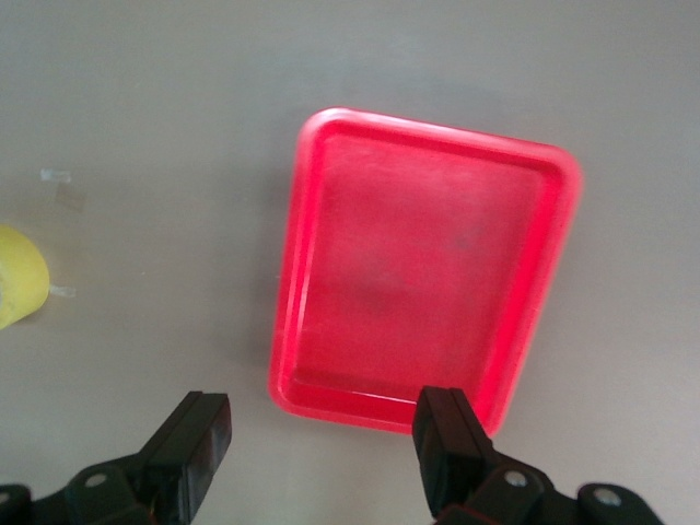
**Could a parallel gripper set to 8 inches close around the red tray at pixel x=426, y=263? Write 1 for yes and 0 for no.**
0

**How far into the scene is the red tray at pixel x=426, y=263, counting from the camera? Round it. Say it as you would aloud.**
eighteen inches

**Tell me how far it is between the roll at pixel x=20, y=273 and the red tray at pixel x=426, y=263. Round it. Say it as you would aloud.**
seventeen inches

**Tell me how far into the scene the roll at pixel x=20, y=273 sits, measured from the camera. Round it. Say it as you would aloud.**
seventeen inches

